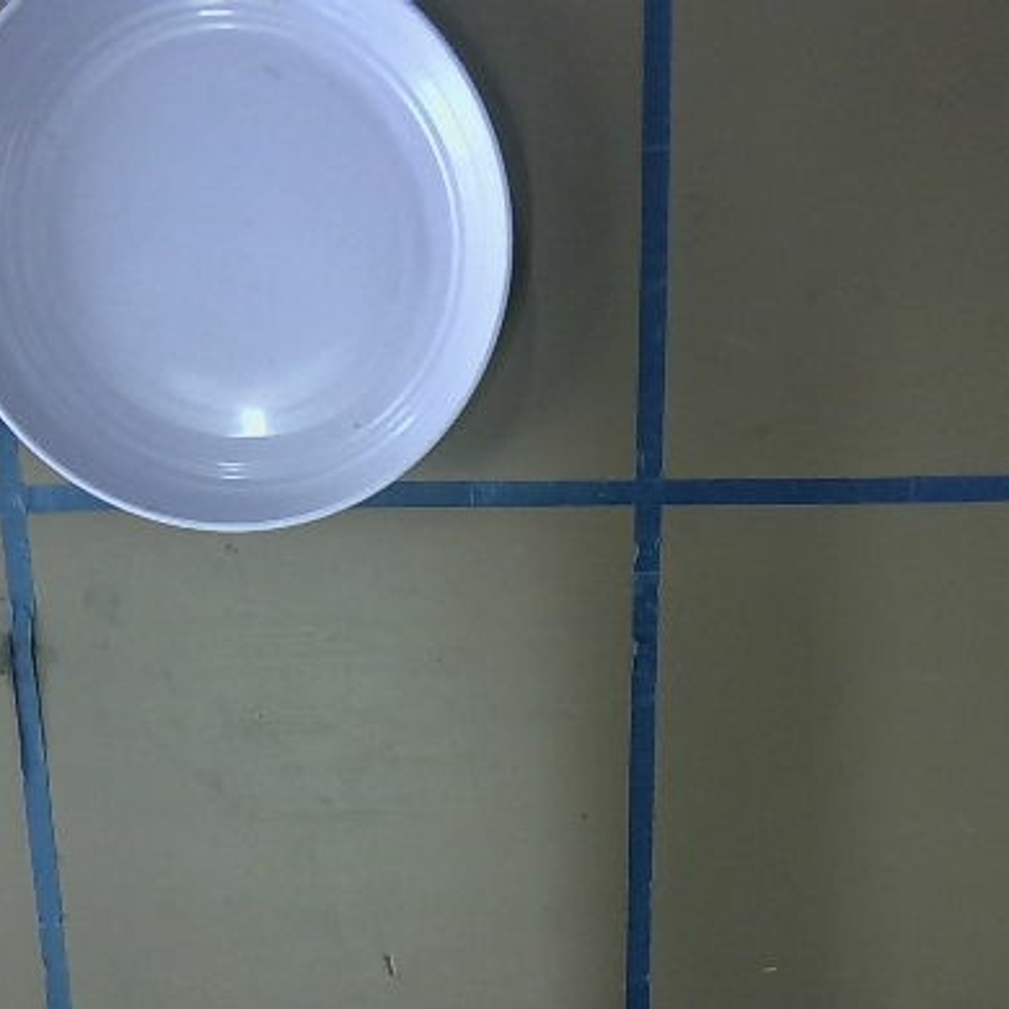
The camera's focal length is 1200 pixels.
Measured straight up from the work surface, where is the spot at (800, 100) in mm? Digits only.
0
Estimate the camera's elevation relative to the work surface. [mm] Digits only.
445
